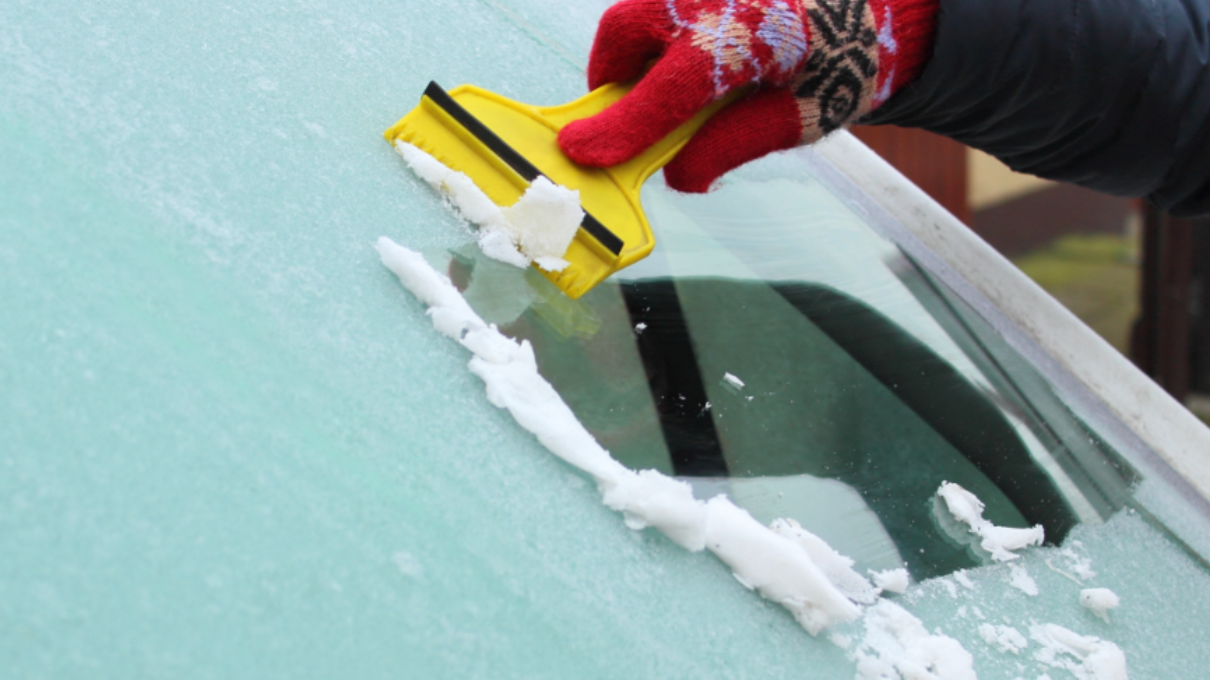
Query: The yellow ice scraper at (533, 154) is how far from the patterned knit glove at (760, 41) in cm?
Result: 10.2 centimeters or so.
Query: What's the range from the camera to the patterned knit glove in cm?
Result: 58.2 centimeters.
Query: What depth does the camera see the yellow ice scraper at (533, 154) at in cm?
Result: Depth: 57.6 centimeters.
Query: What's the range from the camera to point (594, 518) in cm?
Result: Somewhere near 45.4 centimeters.
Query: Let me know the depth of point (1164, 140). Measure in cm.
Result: Looks like 71.8 centimeters.
